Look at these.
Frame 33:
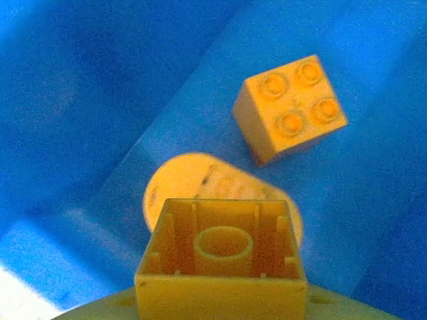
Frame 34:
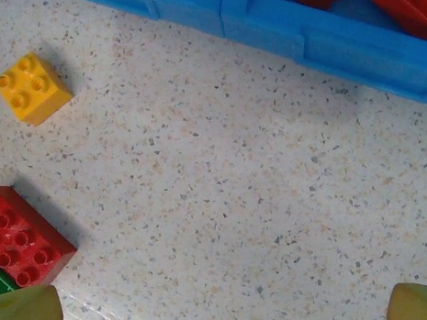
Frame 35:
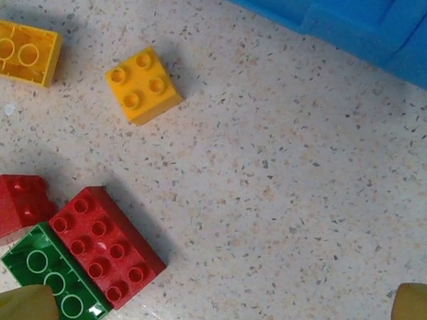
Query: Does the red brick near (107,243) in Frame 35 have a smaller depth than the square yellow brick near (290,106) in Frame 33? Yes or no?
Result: no
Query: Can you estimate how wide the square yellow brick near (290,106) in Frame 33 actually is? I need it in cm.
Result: 3.1
